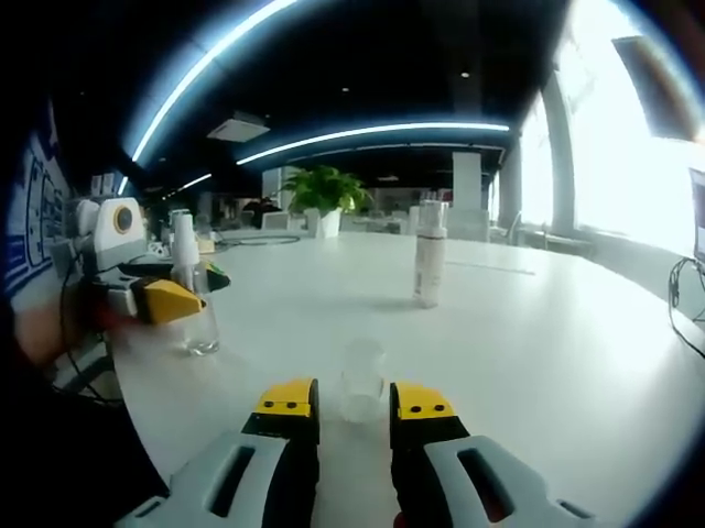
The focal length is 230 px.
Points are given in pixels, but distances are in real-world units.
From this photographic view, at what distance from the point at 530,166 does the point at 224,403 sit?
4.197m

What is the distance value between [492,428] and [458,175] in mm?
5636

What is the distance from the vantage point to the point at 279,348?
176 millimetres

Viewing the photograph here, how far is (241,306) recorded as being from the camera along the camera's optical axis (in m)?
0.254

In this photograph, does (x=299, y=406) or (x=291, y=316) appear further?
(x=291, y=316)

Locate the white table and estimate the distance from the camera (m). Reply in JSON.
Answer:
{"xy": [529, 341], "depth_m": 0.174}

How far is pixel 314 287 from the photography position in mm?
335

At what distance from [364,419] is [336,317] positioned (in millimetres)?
139

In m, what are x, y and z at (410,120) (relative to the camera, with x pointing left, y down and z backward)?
(-0.815, -2.637, -3.373)

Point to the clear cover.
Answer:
(361, 378)

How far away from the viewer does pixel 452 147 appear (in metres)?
4.377

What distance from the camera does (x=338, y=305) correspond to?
0.890 ft

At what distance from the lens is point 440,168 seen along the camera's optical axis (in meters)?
5.100

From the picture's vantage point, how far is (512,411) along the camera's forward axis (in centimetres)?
9.9

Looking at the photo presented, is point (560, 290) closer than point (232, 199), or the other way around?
point (560, 290)

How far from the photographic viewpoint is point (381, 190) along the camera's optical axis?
5331mm

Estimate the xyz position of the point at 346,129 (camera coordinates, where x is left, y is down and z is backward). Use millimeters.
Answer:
(309, -2643, -3723)

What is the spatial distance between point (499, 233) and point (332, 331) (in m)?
2.908

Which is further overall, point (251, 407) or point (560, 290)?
point (560, 290)
